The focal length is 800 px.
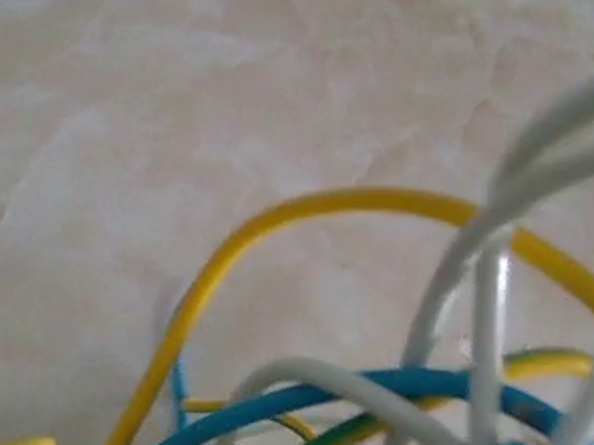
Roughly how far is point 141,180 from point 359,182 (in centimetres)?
5.2

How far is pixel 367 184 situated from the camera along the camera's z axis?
7.32 inches

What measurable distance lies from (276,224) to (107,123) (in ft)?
0.13

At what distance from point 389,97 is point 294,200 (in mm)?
47

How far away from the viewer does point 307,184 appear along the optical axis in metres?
0.18

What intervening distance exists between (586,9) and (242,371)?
0.18 meters

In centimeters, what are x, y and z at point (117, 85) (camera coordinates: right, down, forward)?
(-3.9, -2.9, 16.8)

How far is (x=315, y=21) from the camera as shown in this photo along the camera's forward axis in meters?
0.20

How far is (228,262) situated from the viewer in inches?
6.15

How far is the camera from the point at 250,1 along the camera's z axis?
0.643 ft

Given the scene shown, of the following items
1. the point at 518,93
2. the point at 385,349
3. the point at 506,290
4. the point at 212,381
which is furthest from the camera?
the point at 518,93

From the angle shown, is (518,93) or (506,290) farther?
(518,93)

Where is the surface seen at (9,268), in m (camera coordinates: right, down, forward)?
(-0.052, 0.008, 0.140)

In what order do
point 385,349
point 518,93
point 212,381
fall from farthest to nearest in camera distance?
1. point 518,93
2. point 385,349
3. point 212,381

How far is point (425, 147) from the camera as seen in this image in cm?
20.0

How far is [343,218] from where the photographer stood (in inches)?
7.03

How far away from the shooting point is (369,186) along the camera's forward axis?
18.5cm

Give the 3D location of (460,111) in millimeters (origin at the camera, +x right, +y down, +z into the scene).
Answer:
(43, -29, 211)

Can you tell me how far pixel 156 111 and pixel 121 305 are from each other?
0.148 feet

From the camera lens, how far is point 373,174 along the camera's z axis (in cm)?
18.8

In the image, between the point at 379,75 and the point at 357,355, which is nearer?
the point at 357,355

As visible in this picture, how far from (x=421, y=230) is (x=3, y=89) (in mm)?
98

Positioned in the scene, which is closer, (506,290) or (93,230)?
(93,230)
